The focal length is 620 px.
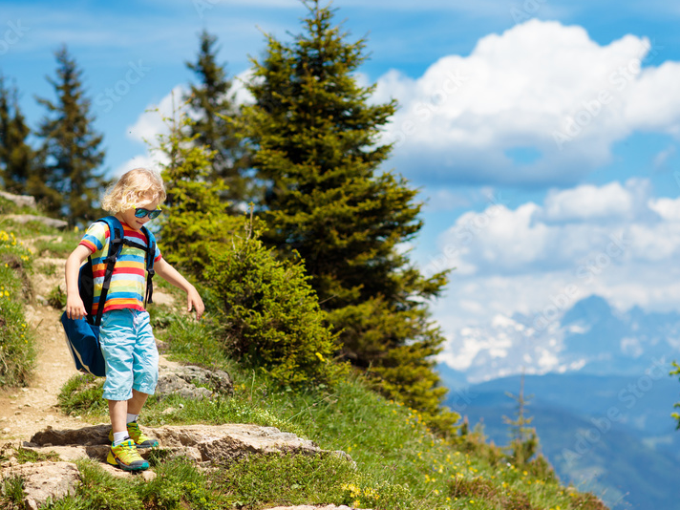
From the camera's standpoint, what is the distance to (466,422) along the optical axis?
59.5 ft

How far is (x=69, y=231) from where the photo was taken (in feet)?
54.1

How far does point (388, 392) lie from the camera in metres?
14.5

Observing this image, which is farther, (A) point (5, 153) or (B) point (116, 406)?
(A) point (5, 153)

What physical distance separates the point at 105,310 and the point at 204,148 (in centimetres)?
1035

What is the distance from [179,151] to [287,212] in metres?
3.12

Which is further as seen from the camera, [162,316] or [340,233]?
[340,233]

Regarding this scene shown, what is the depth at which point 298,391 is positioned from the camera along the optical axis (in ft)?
28.9

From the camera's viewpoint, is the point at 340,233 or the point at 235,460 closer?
the point at 235,460

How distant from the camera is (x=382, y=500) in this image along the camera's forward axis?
5521mm

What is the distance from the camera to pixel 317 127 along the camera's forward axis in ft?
55.5

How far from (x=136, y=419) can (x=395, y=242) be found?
11.5 m

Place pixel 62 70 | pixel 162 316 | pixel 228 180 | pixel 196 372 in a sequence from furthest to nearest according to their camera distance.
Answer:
pixel 62 70
pixel 228 180
pixel 162 316
pixel 196 372

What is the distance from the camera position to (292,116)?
55.5 feet

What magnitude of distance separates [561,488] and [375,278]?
7435 millimetres

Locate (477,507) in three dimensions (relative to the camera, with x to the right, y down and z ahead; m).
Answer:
(1.76, 3.25, 7.88)

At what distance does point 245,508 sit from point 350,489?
0.94 meters

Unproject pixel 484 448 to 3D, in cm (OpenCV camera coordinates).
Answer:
(352, 471, 1497)

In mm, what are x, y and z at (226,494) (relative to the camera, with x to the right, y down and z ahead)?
(-1015, 2143, 5513)

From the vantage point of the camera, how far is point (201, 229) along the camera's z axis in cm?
1354

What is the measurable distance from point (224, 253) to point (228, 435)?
3932 mm

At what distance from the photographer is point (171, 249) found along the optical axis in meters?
13.7

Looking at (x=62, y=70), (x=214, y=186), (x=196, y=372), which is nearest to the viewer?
(x=196, y=372)
